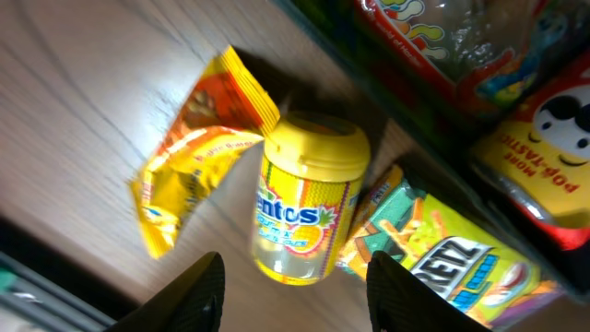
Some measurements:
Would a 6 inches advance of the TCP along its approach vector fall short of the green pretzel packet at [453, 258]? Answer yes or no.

no

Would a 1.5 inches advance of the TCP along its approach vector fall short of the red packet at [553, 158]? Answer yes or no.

yes

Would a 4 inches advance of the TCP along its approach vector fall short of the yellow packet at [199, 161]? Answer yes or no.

no

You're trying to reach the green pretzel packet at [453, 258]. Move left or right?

right

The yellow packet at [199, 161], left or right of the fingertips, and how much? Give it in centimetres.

5.2 centimetres left

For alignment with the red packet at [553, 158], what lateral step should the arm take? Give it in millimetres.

118 millimetres right

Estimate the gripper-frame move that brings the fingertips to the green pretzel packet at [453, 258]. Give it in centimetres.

10.1 centimetres right, 6.0 centimetres down and 7.4 centimetres forward

